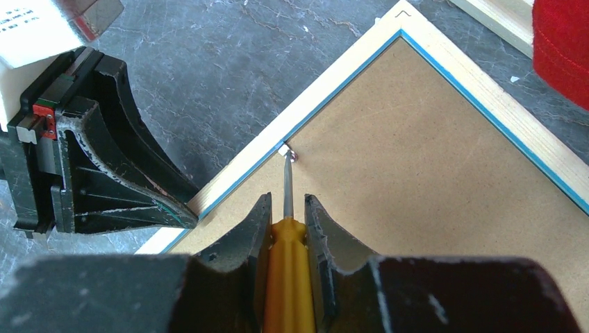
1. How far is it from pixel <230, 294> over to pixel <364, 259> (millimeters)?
36
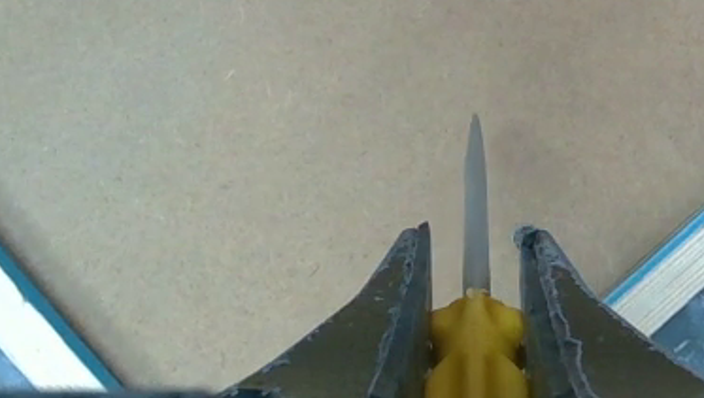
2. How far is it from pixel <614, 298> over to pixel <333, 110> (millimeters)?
100
